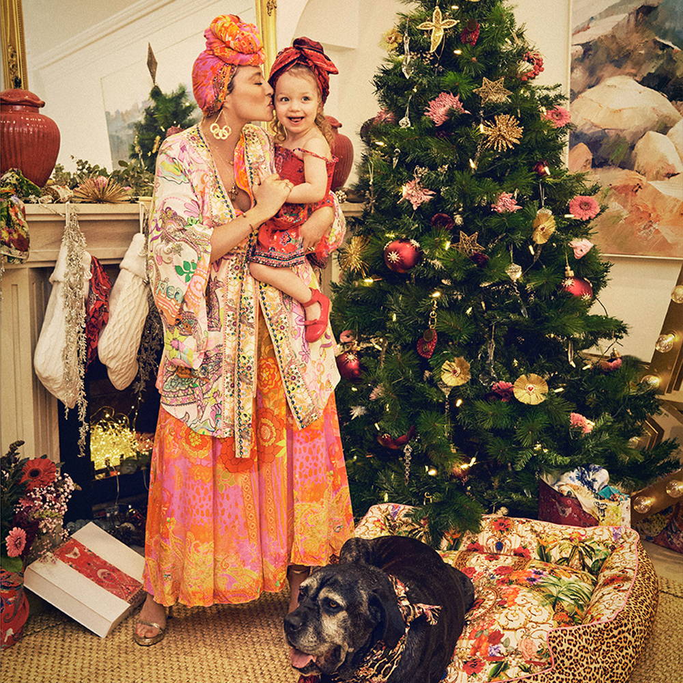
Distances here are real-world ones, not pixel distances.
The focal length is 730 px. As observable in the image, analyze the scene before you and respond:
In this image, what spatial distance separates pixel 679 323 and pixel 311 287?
1.56 meters

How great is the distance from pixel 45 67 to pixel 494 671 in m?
2.45

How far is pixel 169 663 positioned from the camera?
2150 mm

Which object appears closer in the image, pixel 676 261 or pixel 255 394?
pixel 255 394

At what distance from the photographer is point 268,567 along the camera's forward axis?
7.28 ft

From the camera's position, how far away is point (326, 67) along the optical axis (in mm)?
2051

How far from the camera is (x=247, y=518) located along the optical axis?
2150 millimetres

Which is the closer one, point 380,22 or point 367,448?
point 367,448

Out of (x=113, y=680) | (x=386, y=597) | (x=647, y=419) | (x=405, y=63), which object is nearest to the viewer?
(x=386, y=597)

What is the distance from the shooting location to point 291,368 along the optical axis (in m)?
2.13

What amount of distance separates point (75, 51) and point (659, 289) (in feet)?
8.46

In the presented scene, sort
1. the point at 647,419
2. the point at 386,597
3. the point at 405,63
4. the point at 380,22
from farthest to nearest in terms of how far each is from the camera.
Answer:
the point at 380,22
the point at 647,419
the point at 405,63
the point at 386,597

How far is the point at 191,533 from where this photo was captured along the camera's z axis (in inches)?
82.7

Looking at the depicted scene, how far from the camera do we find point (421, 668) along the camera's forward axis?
163 centimetres

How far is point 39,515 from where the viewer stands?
2303 millimetres

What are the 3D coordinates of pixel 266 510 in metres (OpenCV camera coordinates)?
(-0.23, 0.51, 2.20)

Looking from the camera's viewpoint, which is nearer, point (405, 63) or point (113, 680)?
point (113, 680)

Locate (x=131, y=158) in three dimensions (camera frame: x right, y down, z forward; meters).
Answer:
(-0.84, -0.73, 2.90)

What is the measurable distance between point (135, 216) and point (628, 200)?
210 centimetres

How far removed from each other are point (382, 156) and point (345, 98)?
177 centimetres

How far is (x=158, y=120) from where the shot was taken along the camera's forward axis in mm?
2949

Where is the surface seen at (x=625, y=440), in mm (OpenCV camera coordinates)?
(1034, 359, 2652)

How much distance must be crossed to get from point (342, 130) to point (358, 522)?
252 centimetres
